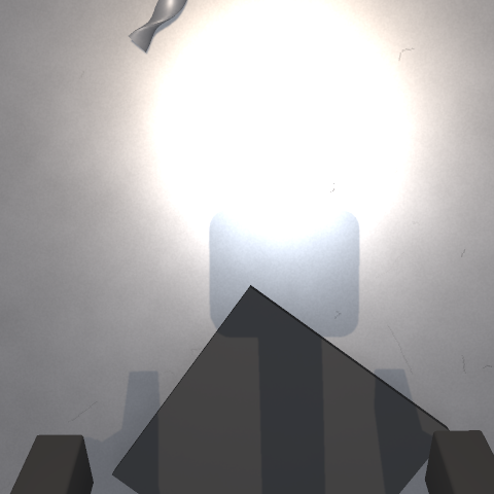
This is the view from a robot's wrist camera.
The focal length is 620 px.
How much approach distance remains between the fingertips and the tile? Report lengths in centimeters. Answer: 7.2 cm
distance from fingertips to the spot at pixel (147, 312)? Report lengths in centimeters. Answer: 10.5 cm
Estimate how far the tile sits to the left or right of the gripper tips. Report lengths in centimeters. Answer: right: 0.9 cm
